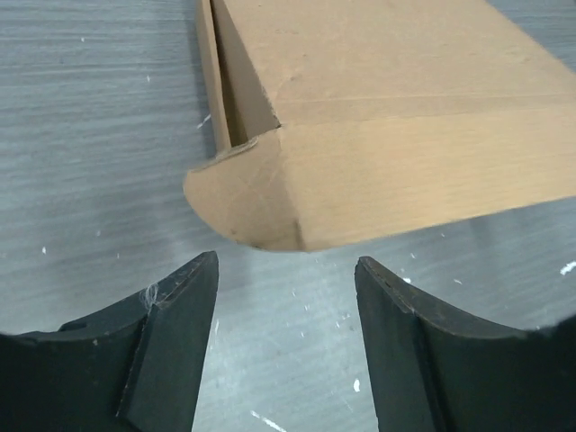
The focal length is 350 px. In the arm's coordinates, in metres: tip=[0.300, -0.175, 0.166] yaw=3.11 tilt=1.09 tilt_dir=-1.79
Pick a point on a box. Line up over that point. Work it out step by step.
Box: pixel (427, 103)
Going straight down, the gripper lands at: (283, 257)
Offset right in the picture ≈ 0.087 m
Offset up in the picture ≈ 0.091 m
Picture right, in the arm's axes = (cos(yaw), sin(yaw)) = (cos(3.11), sin(3.11)) = (-1.000, 0.032)
Picture up, in the arm's axes = (-sin(yaw), cos(yaw)) = (-0.032, -1.000)
Move = offset right × picture right + offset up × picture up = 0.087 × (-1.000, 0.032) + 0.091 × (-0.032, -1.000) = (-0.090, -0.088) m
Goal = tip + move = (0.300, -0.175) + (-0.090, -0.088) = (0.210, -0.263) m
Distance to move = √((-0.090)² + (-0.088)²) = 0.126 m
Already lined up (within 0.02 m)? 0.126 ≥ 0.02, so no
